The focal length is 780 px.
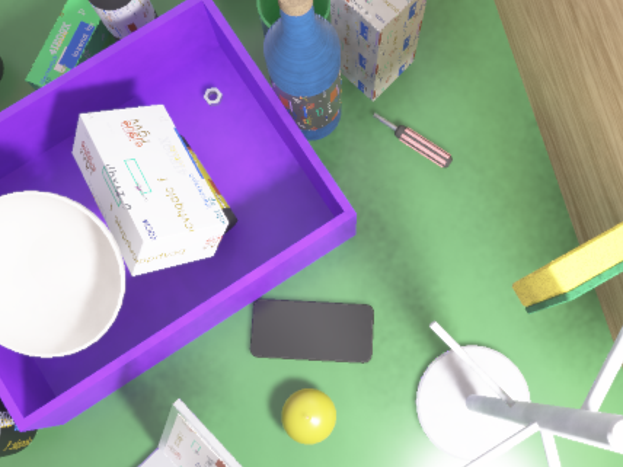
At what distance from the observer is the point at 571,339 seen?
892 millimetres

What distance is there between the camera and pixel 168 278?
0.923 metres

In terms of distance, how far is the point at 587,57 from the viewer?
74.4cm

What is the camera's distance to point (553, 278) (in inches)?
18.50

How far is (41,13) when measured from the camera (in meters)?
0.993

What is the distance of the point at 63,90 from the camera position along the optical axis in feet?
2.819

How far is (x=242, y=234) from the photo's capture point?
3.045ft

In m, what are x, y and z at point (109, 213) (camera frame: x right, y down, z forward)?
(-0.202, -0.020, 0.794)

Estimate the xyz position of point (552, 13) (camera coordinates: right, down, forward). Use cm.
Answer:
(25.0, -22.8, 79.9)

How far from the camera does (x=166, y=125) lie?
0.837 m

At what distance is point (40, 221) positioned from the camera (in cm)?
82.3

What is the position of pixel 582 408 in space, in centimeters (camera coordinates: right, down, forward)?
(16.7, 10.7, 46.8)

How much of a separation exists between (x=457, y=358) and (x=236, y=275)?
0.274 meters

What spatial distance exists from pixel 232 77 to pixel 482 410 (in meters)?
0.496
